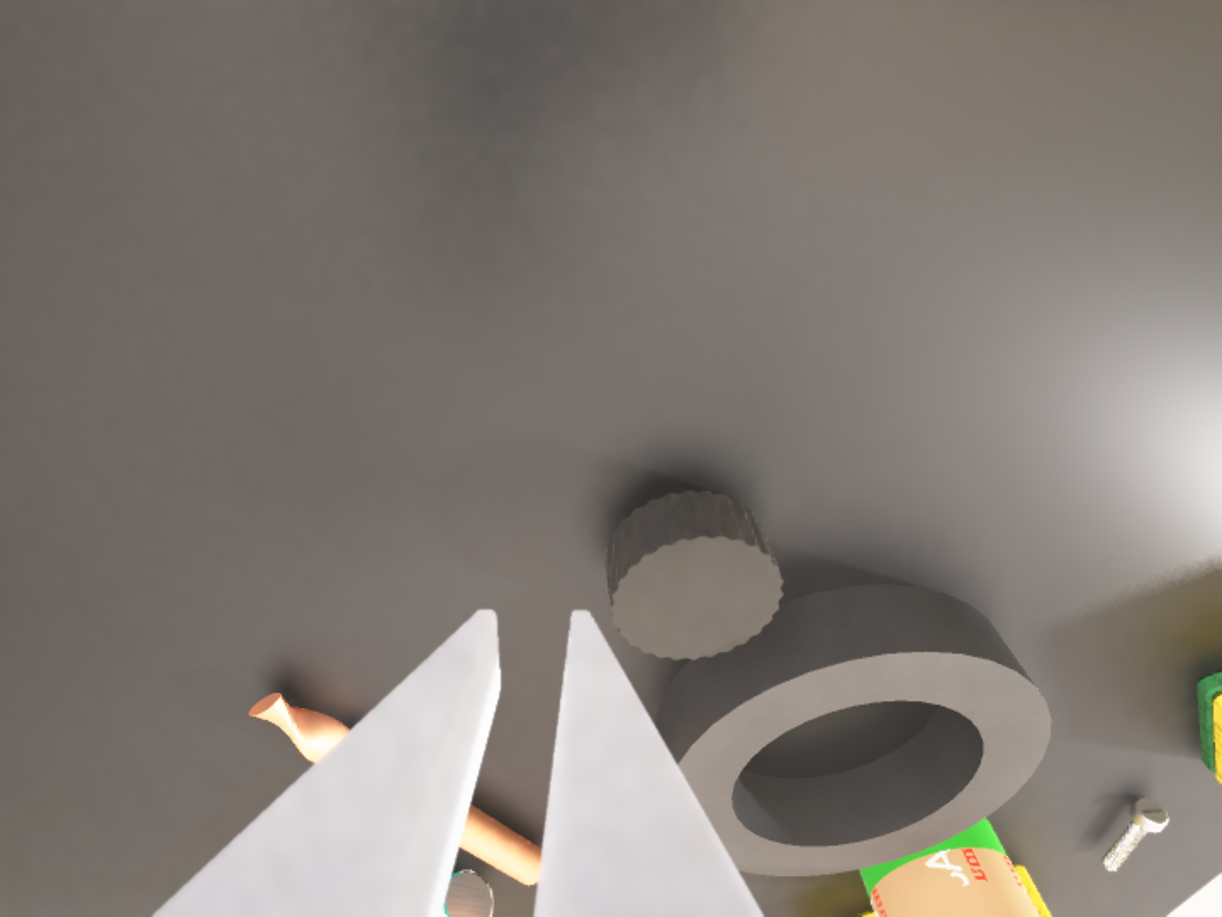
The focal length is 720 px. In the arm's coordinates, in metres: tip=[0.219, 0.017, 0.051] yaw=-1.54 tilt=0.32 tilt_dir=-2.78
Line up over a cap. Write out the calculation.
Cap: at (691, 576)
Where the gripper would land: (532, 409)
Offset right in the picture: about 0.035 m
Offset up in the picture: about -0.037 m
Picture right, in the arm's axes = (cos(yaw), sin(yaw)) = (cos(-1.54), sin(-1.54)) = (0.031, -1.000)
Picture up, in the arm's axes = (-sin(yaw), cos(yaw)) = (1.000, 0.031)
Move = offset right * picture right + offset up * picture up = 0.035 * (0.031, -1.000) + (-0.037) * (1.000, 0.031) = (-0.036, -0.036) m
New position = tip + move = (0.219, 0.017) + (-0.036, -0.036) = (0.183, -0.019) m
Distance to move = sqrt((-0.036)^2 + (-0.036)^2) = 0.051 m
Already lined up (within 0.02 m)? 0.051 >= 0.02, so no
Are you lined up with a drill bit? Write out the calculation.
Drill bit: at (479, 824)
Where the gripper would land: (532, 409)
Offset right in the picture: about -0.028 m
Offset up in the picture: about -0.153 m
Picture right, in the arm's axes = (cos(yaw), sin(yaw)) = (cos(-1.54), sin(-1.54)) = (0.031, -1.000)
Picture up, in the arm's axes = (-sin(yaw), cos(yaw)) = (1.000, 0.031)
Move = offset right * picture right + offset up * picture up = -0.028 * (0.031, -1.000) + (-0.153) * (1.000, 0.031) = (-0.154, 0.023) m
New position = tip + move = (0.219, 0.017) + (-0.154, 0.023) = (0.065, 0.040) m
Distance to move = sqrt((-0.154)^2 + 0.023^2) = 0.156 m
Lined up (within 0.02 m)? 0.156 >= 0.02, so no
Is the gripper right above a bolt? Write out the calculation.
Bolt: at (1141, 822)
Where the gripper would land: (532, 409)
Offset right in the picture: about 0.225 m
Offset up in the picture: about -0.198 m
Picture right, in the arm's axes = (cos(yaw), sin(yaw)) = (cos(-1.54), sin(-1.54)) = (0.031, -1.000)
Picture up, in the arm's axes = (-sin(yaw), cos(yaw)) = (1.000, 0.031)
Move = offset right * picture right + offset up * picture up = 0.225 * (0.031, -1.000) + (-0.198) * (1.000, 0.031) = (-0.191, -0.231) m
New position = tip + move = (0.219, 0.017) + (-0.191, -0.231) = (0.028, -0.214) m
Distance to move = sqrt((-0.191)^2 + (-0.231)^2) = 0.300 m
Lined up (within 0.02 m)? 0.300 >= 0.02, so no
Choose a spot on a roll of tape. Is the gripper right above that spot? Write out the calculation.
Roll of tape: at (844, 669)
Where the gripper would land: (532, 409)
Offset right in the picture: about 0.075 m
Offset up in the picture: about -0.067 m
Picture right, in the arm's axes = (cos(yaw), sin(yaw)) = (cos(-1.54), sin(-1.54)) = (0.031, -1.000)
Picture up, in the arm's axes = (-sin(yaw), cos(yaw)) = (1.000, 0.031)
Move = offset right * picture right + offset up * picture up = 0.075 * (0.031, -1.000) + (-0.067) * (1.000, 0.031) = (-0.065, -0.077) m
New position = tip + move = (0.219, 0.017) + (-0.065, -0.077) = (0.154, -0.060) m
Distance to move = sqrt((-0.065)^2 + (-0.077)^2) = 0.101 m
Lined up (within 0.02 m)? 0.101 >= 0.02, so no
